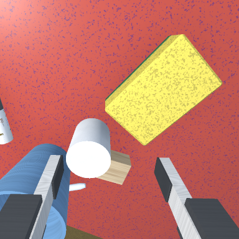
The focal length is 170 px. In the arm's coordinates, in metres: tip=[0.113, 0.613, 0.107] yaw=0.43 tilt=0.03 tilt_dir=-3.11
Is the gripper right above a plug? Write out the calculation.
Plug: pixel (77, 187)
Where the gripper would land: (109, 157)
Error right in the picture ~ -0.038 m
Error up in the picture ~ -0.081 m
Picture right, in the arm's axes = (cos(yaw), sin(yaw)) = (cos(0.43), sin(0.43)) = (0.909, 0.417)
Picture up, in the arm's axes = (-sin(yaw), cos(yaw)) = (-0.417, 0.909)
Move = error right * picture right + error up * picture up = -0.038 * (0.909, 0.417) + (-0.081) * (-0.417, 0.909) = (-0.001, -0.089) m
New position = tip + move = (0.113, 0.613) + (-0.001, -0.089) = (0.112, 0.524) m
Distance to move = sqrt((-0.001)**2 + (-0.089)**2) = 0.089 m
Lined up (within 0.02 m)? 0.089 >= 0.02, so no
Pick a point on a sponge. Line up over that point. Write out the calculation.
Sponge: pixel (162, 89)
Where the gripper would land: (109, 157)
Error right in the picture ~ 0.044 m
Error up in the picture ~ 0.059 m
Picture right, in the arm's axes = (cos(yaw), sin(yaw)) = (cos(0.43), sin(0.43)) = (0.909, 0.417)
Picture up, in the arm's axes = (-sin(yaw), cos(yaw)) = (-0.417, 0.909)
Move = error right * picture right + error up * picture up = 0.044 * (0.909, 0.417) + 0.059 * (-0.417, 0.909) = (0.015, 0.072) m
New position = tip + move = (0.113, 0.613) + (0.015, 0.072) = (0.128, 0.685) m
Distance to move = sqrt(0.015**2 + 0.072**2) = 0.074 m
Lined up before the move (within 0.02 m)? 0.074 >= 0.02, so no
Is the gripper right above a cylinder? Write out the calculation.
Cylinder: pixel (90, 148)
Where the gripper would land: (109, 157)
Error right in the picture ~ -0.017 m
Error up in the picture ~ 0.008 m
Picture right, in the arm's axes = (cos(yaw), sin(yaw)) = (cos(0.43), sin(0.43)) = (0.909, 0.417)
Picture up, in the arm's axes = (-sin(yaw), cos(yaw)) = (-0.417, 0.909)
Move = error right * picture right + error up * picture up = -0.017 * (0.909, 0.417) + 0.008 * (-0.417, 0.909) = (-0.019, 0.000) m
New position = tip + move = (0.113, 0.613) + (-0.019, 0.000) = (0.094, 0.613) m
Distance to move = sqrt((-0.019)**2 + 0.000**2) = 0.019 m
Lined up (within 0.02 m)? 0.019 < 0.02, so yes
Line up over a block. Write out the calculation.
Block: pixel (117, 168)
Where the gripper would land: (109, 157)
Error right in the picture ~ 0.011 m
Error up in the picture ~ -0.037 m
Picture right, in the arm's axes = (cos(yaw), sin(yaw)) = (cos(0.43), sin(0.43)) = (0.909, 0.417)
Picture up, in the arm's axes = (-sin(yaw), cos(yaw)) = (-0.417, 0.909)
Move = error right * picture right + error up * picture up = 0.011 * (0.909, 0.417) + (-0.037) * (-0.417, 0.909) = (0.025, -0.029) m
New position = tip + move = (0.113, 0.613) + (0.025, -0.029) = (0.138, 0.584) m
Distance to move = sqrt(0.025**2 + (-0.029)**2) = 0.038 m
Lined up before the move (within 0.02 m)? 0.038 >= 0.02, so no
